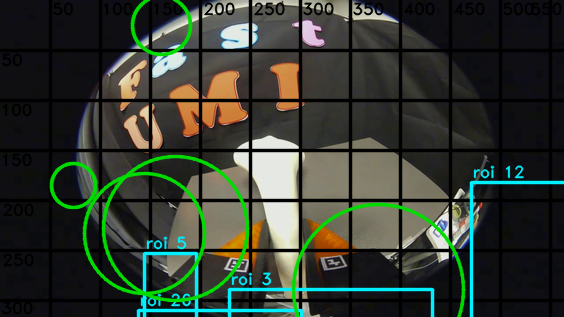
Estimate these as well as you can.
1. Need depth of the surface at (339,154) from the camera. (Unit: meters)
approx. 0.333 m
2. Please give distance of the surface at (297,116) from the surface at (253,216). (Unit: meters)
approx. 0.787 m
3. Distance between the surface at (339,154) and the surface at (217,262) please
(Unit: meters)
approx. 0.336 m
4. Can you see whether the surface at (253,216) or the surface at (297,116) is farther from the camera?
the surface at (297,116)
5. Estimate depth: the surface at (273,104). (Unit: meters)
approx. 0.756 m
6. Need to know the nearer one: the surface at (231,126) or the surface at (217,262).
the surface at (217,262)
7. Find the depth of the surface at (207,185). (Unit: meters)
approx. 0.273 m
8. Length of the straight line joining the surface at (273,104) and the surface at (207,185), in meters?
approx. 0.665 m
